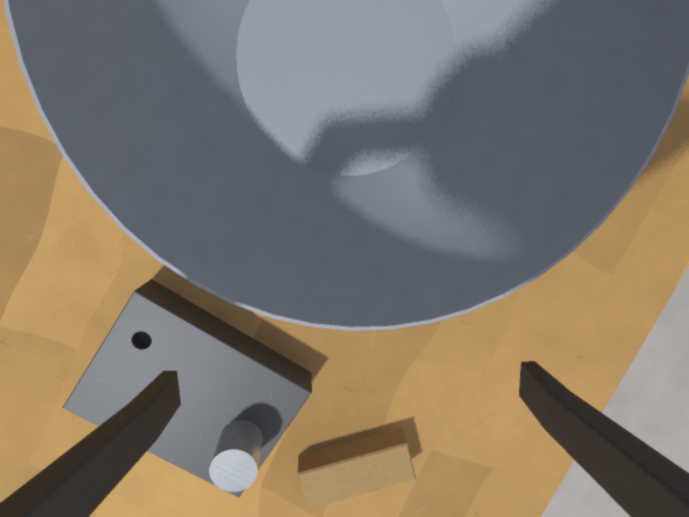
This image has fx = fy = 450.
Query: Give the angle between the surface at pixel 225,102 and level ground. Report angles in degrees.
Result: About 43°.
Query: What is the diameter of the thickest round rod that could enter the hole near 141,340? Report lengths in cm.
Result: About 0.8 centimeters.
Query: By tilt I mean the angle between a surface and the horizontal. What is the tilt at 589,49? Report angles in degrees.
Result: About 60°.
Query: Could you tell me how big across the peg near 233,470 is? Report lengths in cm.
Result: About 1.9 centimeters.
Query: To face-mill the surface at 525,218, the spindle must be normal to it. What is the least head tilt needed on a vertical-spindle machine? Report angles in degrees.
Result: About 68°.
